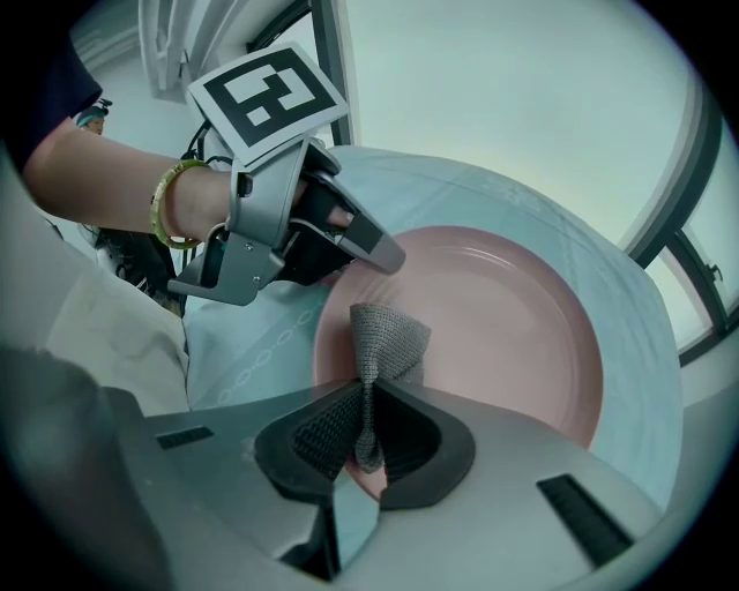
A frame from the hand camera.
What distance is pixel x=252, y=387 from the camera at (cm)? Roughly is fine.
13 cm
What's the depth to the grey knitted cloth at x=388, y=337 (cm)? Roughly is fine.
11 cm
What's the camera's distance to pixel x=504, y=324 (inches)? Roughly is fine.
5 in
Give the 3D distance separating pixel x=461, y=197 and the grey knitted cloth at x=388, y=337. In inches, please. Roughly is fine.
13 in
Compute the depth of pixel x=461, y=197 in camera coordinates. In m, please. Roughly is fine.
0.29 m
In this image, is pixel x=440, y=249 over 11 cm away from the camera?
yes
